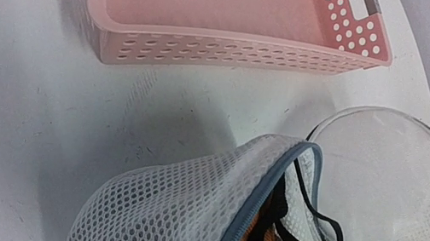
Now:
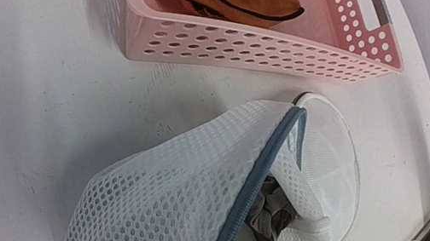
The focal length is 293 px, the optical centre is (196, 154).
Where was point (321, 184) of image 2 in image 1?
hidden
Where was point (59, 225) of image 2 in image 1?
out of view
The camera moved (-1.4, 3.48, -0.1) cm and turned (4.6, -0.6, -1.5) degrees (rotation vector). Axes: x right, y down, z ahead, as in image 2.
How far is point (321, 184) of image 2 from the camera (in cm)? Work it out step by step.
Match in image 1: hidden, so can't triangulate
Estimated depth ≈ 28.0 cm
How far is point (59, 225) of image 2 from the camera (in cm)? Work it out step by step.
Match in image 1: out of view, so can't triangulate
Estimated depth ≈ 19.3 cm
